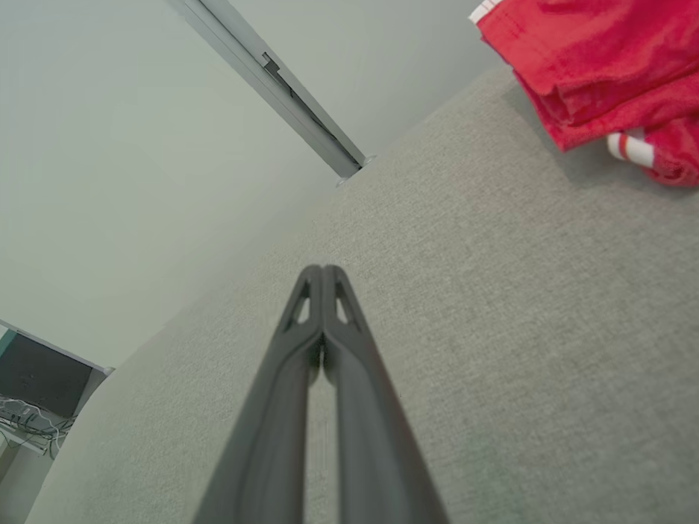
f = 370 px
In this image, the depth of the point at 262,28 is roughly 21.5 in.
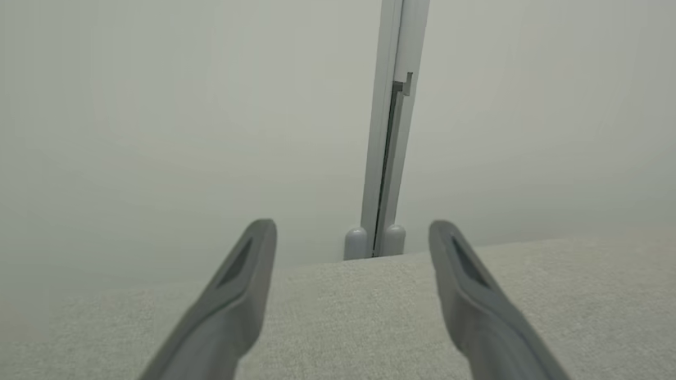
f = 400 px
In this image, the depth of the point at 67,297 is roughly 13.1 in.
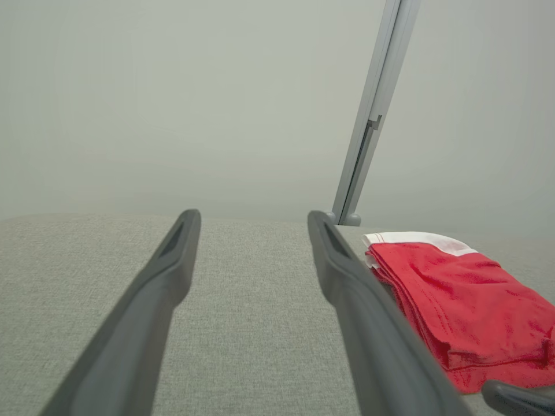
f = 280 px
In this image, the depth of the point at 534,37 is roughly 23.6 in.
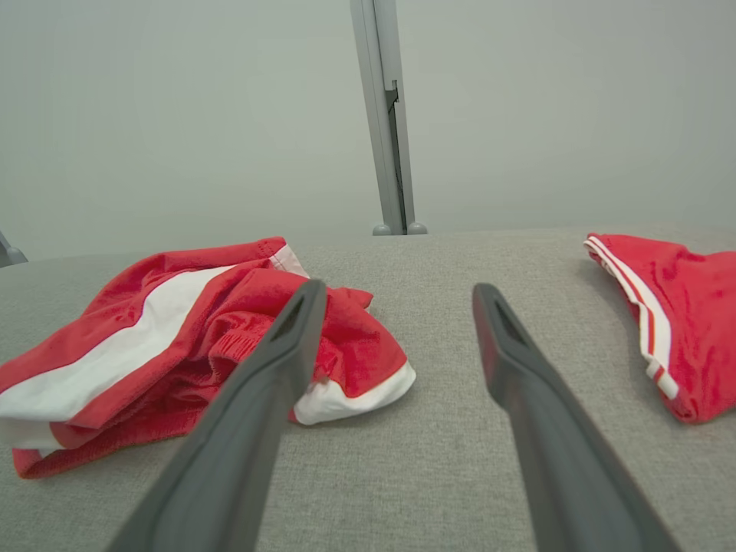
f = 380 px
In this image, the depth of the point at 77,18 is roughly 25.4 in.
